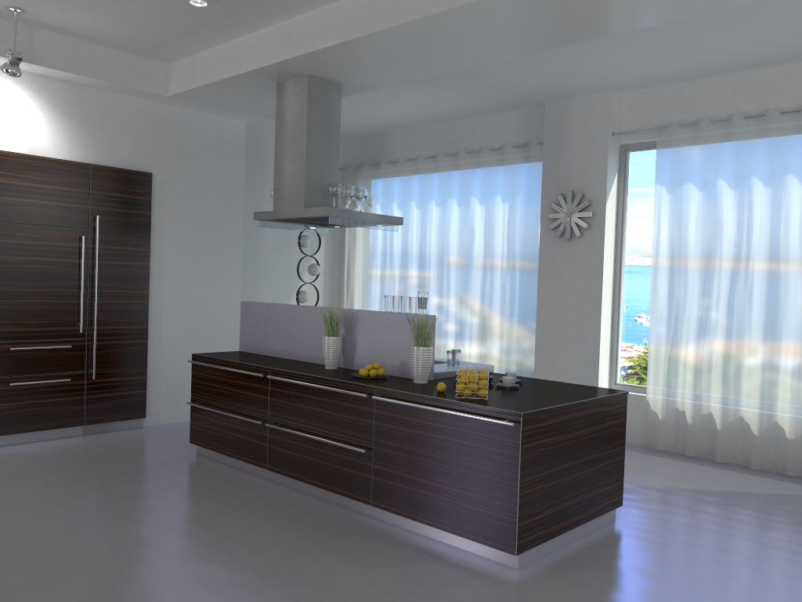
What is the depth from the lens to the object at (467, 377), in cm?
474.5
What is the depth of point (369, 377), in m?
4.79
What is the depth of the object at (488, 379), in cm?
474.6
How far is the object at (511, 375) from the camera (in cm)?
483.9
